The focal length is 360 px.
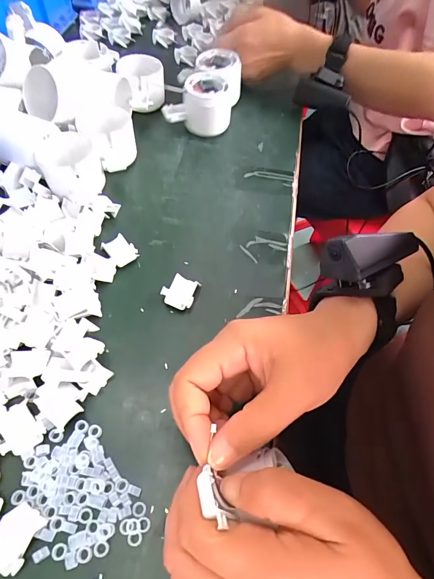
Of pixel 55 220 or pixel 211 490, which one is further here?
pixel 55 220

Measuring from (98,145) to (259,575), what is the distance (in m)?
0.383

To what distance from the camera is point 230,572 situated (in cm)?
15.3

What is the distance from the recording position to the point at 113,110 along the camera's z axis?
418mm

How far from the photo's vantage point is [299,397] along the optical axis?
190 mm

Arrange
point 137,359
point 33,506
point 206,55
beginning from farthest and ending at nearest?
point 206,55
point 137,359
point 33,506

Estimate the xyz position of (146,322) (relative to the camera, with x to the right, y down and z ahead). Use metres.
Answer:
(-0.062, 0.029, 0.315)

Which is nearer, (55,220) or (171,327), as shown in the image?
(171,327)

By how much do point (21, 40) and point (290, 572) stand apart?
1.897ft

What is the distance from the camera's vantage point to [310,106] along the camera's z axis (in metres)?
0.479

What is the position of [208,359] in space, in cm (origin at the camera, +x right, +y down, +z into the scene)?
(-0.5, 4.1, 20.5)

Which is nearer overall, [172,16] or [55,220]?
[55,220]

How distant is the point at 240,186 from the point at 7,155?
9.71 inches

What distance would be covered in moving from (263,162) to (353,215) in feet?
1.284

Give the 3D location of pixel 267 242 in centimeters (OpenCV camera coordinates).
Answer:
(5.2, -4.8, 36.9)

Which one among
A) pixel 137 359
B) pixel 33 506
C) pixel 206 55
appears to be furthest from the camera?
pixel 206 55

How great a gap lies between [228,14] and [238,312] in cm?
57.5

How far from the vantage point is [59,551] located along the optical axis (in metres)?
0.216

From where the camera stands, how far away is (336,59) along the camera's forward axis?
46.3cm

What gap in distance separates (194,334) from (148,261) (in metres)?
0.091

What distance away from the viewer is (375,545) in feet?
0.523

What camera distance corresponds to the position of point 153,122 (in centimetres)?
47.9

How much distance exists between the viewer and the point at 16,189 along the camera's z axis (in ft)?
1.220
